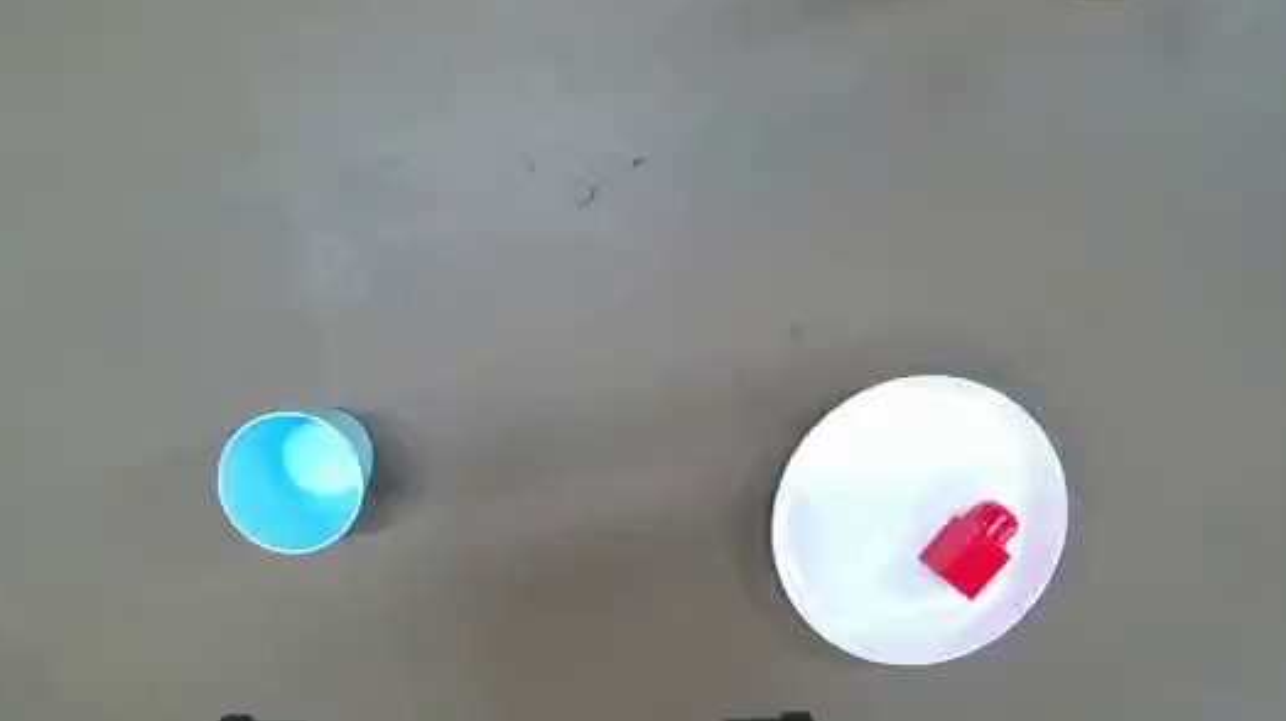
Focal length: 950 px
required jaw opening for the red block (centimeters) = 3.9
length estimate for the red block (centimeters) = 5.5
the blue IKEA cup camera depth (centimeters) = 57.0
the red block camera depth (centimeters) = 57.6
